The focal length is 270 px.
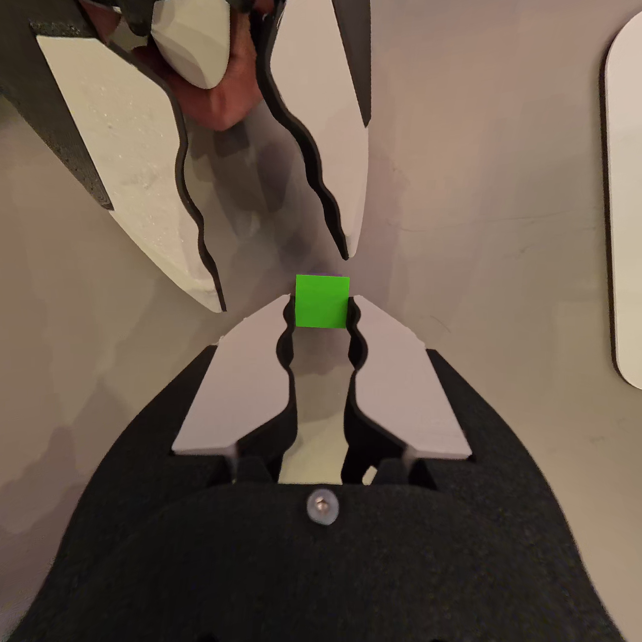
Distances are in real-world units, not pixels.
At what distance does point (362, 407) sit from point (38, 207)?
237mm

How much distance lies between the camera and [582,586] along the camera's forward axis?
0.044 meters

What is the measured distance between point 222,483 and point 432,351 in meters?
0.073

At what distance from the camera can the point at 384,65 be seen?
0.159m

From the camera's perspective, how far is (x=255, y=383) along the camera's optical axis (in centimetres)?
7.9

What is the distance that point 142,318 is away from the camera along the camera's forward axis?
0.600 ft

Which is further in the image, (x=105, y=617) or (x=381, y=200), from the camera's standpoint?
(x=381, y=200)

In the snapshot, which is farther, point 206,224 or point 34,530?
point 34,530

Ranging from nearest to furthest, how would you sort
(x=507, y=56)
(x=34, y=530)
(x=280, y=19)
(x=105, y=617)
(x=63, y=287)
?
(x=105, y=617), (x=280, y=19), (x=507, y=56), (x=63, y=287), (x=34, y=530)

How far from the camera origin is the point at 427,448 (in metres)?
0.063

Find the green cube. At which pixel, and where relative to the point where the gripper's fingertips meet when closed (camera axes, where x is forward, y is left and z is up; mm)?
(322, 301), offset (-14, 0, -1)

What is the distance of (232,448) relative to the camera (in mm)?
62

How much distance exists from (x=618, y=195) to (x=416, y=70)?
0.470 feet

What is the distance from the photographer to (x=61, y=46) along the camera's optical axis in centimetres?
6.8

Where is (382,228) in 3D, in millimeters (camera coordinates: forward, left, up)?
(173, -39, 59)

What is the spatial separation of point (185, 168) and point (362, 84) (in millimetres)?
124

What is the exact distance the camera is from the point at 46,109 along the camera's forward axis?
73mm

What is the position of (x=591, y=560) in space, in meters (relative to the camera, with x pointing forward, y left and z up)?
(0.204, -0.204, -0.181)
